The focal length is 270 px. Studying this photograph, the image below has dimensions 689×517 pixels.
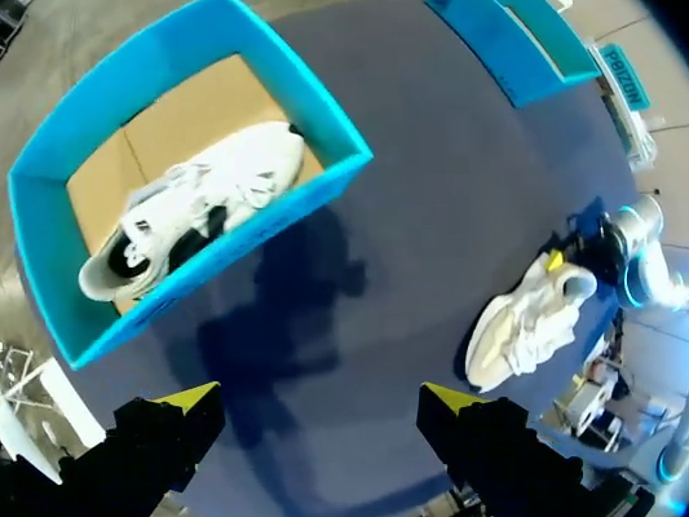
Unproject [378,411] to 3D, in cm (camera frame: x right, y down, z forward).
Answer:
(5.6, 23.3, 37.1)

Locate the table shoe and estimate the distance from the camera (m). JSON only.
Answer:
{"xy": [519, 331], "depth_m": 0.327}

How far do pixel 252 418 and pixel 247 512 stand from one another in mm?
271

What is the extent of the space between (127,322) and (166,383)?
0.651 feet

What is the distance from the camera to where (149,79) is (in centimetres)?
24.3

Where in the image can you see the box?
(235, 244)

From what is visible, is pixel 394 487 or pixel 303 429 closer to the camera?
pixel 303 429

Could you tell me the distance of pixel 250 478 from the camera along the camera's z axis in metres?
0.34

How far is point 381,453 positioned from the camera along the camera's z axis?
377 mm

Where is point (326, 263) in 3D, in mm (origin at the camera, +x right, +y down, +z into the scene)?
(-23, 6, 348)

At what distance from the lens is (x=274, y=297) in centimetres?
33.8

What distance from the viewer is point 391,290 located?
0.36 meters

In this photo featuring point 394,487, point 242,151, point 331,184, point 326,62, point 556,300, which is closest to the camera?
point 331,184

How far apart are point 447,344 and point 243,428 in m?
0.34

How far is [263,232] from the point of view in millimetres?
251

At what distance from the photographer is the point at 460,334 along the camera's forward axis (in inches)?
15.33

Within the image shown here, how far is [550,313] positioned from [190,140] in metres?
0.55

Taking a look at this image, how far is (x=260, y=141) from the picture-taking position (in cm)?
26.0
